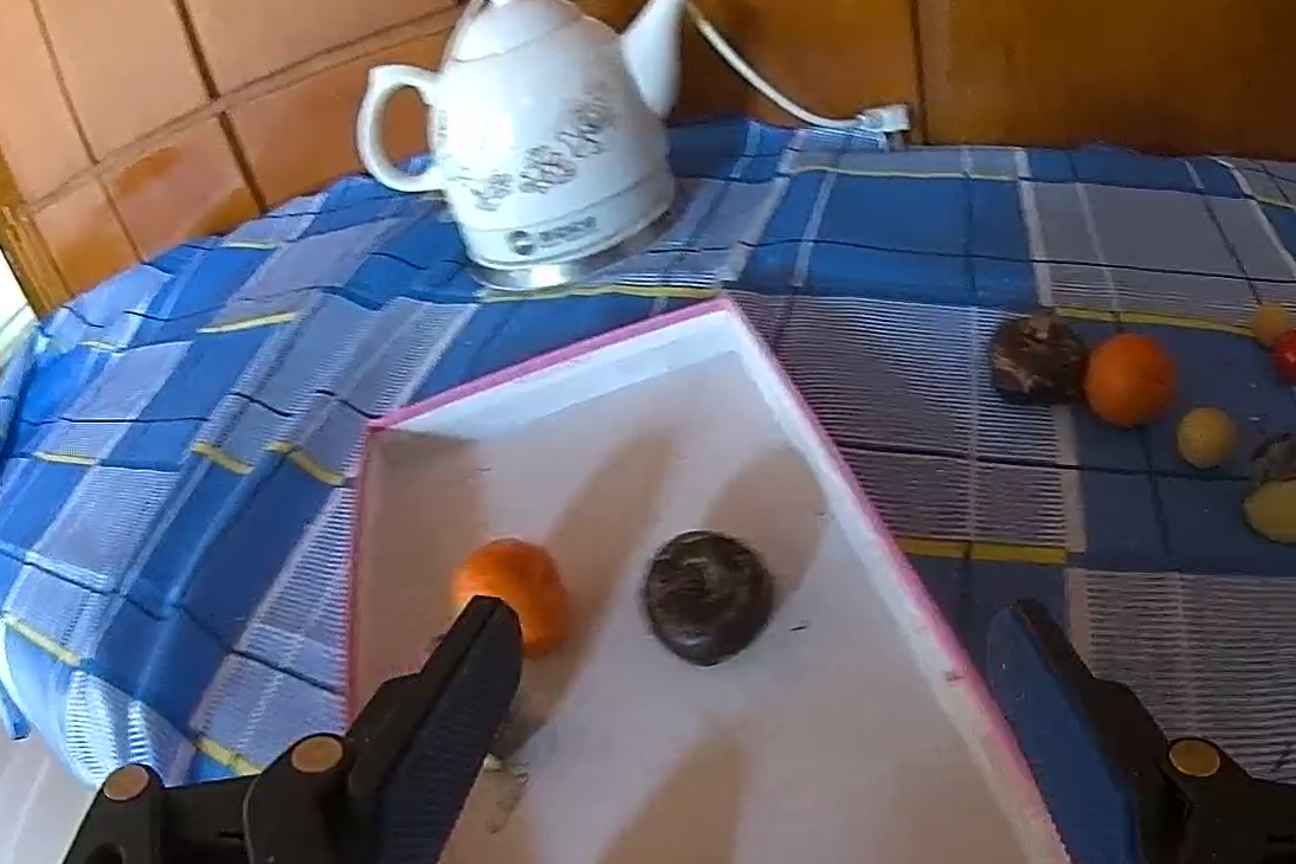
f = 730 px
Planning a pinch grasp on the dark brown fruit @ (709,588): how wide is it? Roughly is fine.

approximately 4 centimeters

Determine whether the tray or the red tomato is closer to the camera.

the tray

